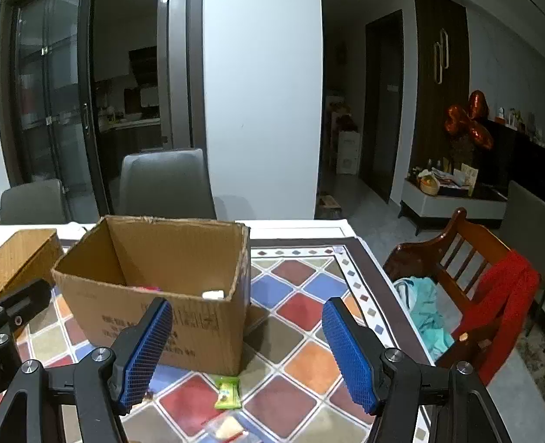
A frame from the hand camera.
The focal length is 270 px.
(1) camera to the open cardboard box near (x=157, y=277) distance pls
(Unit: m) Number only.
Solution: 0.41
(2) Say how far the point at (x=374, y=237) is from the open cardboard box near (x=157, y=277). (Unit: m) Number only.
Solution: 1.98
(3) I want to know how far the green snack packet near (x=227, y=392) is from the camera. (Unit: m) Number only.
Solution: 0.27
(4) The point at (x=113, y=253) nearer to the lens than the point at (x=115, y=142)? Write 1 for yes and 0 for no.
Solution: 1
(5) What's the depth of the point at (x=437, y=71) in this frame? (Unit: m) Number only.
Solution: 1.77
(6) Work out how far the point at (x=224, y=130) is from the camera's viewpoint. (Unit: m) Number only.
Solution: 1.30
